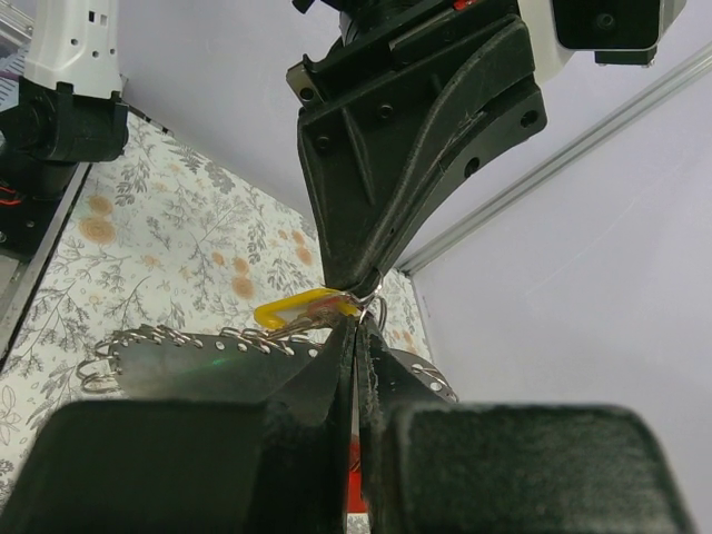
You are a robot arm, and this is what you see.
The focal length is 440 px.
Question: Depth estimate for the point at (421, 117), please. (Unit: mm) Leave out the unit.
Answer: 175

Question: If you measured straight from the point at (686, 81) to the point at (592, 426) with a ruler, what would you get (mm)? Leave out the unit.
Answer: 1036

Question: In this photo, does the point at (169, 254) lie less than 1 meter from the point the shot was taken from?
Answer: Yes

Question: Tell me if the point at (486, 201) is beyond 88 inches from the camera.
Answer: No

